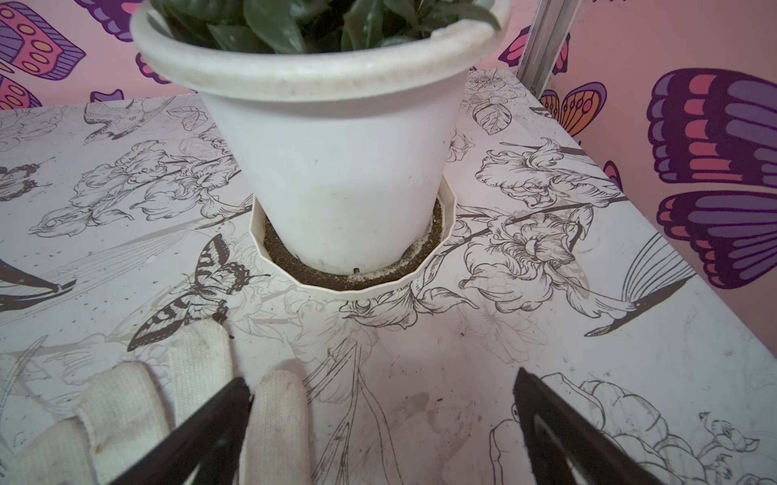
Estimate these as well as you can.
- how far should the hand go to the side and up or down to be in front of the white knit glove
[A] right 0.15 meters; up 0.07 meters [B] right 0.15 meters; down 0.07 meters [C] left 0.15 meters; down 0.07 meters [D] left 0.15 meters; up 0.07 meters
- C
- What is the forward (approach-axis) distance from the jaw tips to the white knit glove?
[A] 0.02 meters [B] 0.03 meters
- A
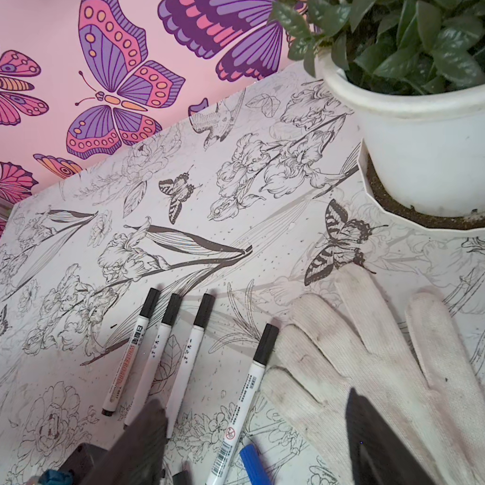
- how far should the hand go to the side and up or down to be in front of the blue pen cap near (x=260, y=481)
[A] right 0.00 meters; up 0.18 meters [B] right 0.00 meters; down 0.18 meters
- B
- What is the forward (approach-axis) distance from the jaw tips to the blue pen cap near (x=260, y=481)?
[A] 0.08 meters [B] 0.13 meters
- A
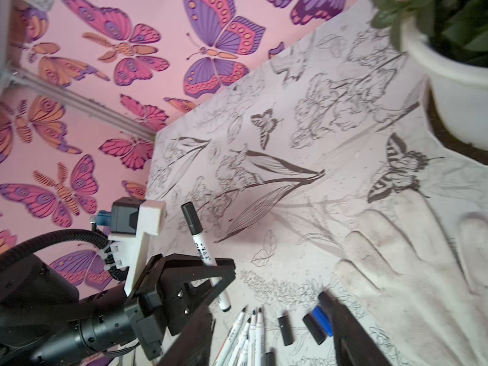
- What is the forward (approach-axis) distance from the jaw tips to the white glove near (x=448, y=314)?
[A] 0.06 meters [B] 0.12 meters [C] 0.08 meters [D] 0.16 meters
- C
